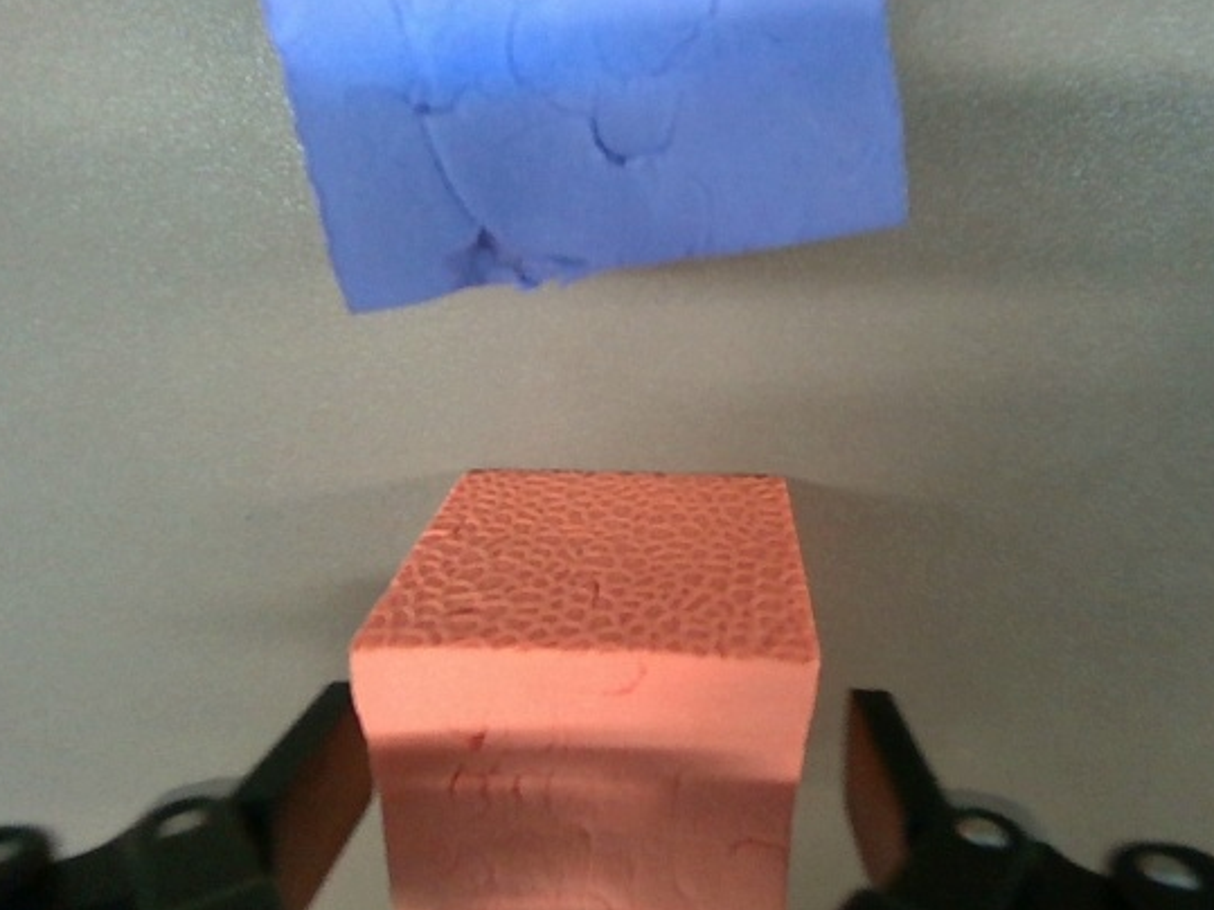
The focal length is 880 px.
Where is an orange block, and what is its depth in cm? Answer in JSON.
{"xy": [593, 643], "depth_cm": 11.0}
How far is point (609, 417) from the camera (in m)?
0.157
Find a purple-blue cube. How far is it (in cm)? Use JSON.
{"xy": [579, 68], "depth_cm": 8.5}
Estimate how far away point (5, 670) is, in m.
0.178
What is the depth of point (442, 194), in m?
0.088
